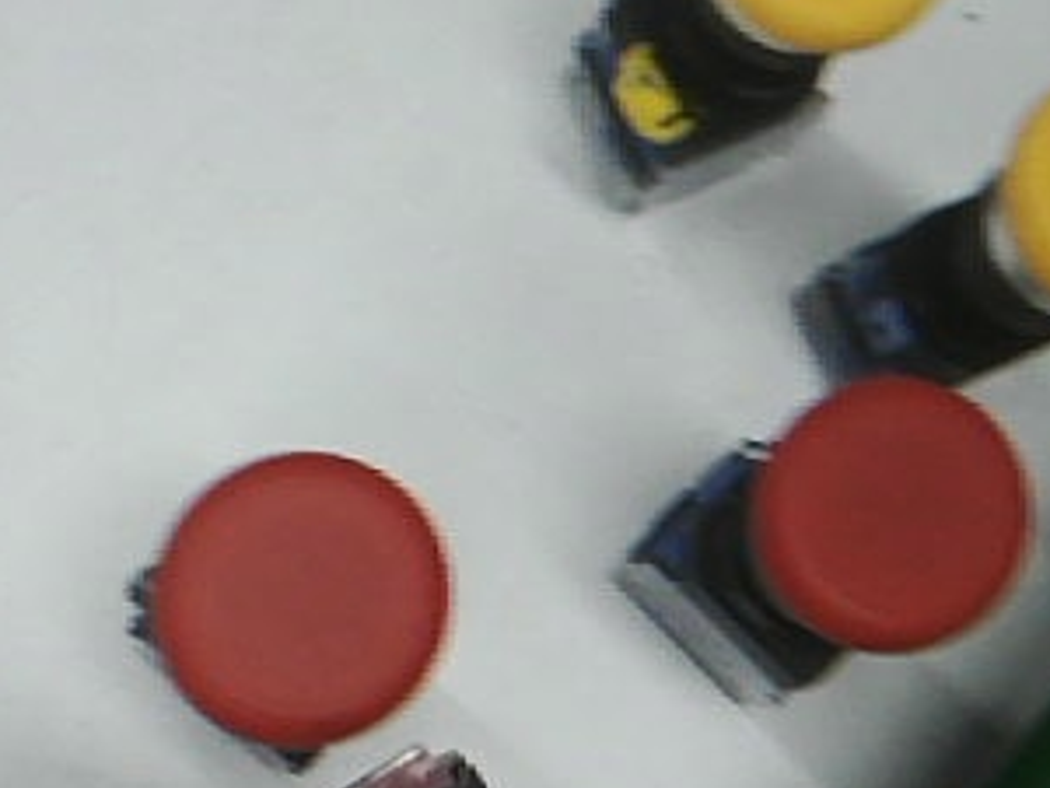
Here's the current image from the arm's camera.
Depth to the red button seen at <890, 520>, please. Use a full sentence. Relative to the camera, the red button seen at <890, 520> sits at a depth of 22.8 centimeters.
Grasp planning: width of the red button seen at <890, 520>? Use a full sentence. From the image, the width of the red button seen at <890, 520> is estimated at 3.8 centimeters.
